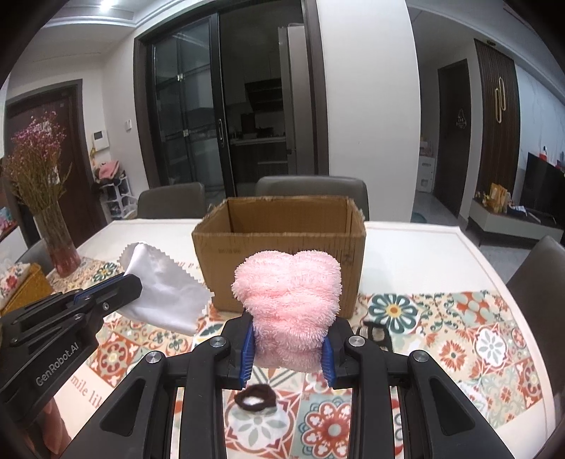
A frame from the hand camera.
which is deeper pixel (160,338) or pixel (322,411)
Answer in JSON.

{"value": "pixel (160,338)"}

which is deeper pixel (366,218) or pixel (235,206)
Answer in JSON.

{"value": "pixel (366,218)"}

which is deeper pixel (215,128) or pixel (222,222)
Answer in JSON.

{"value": "pixel (215,128)"}

What's the distance to pixel (276,206) from the camera position? Answer in centimeters. Answer in JSON.

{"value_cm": 40.0}

